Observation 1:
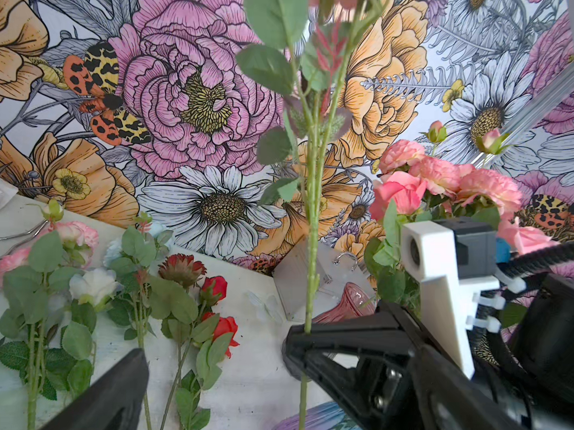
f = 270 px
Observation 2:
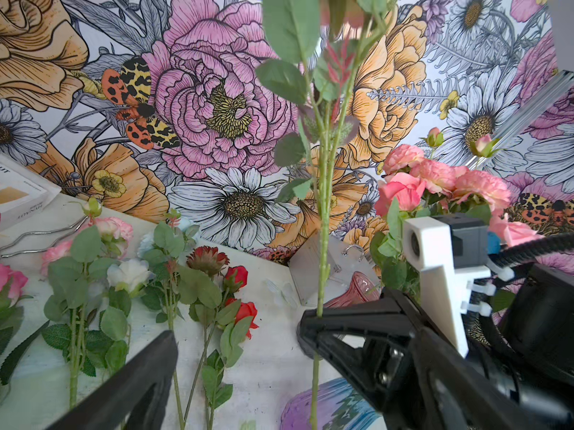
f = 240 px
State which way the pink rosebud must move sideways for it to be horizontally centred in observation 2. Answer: left
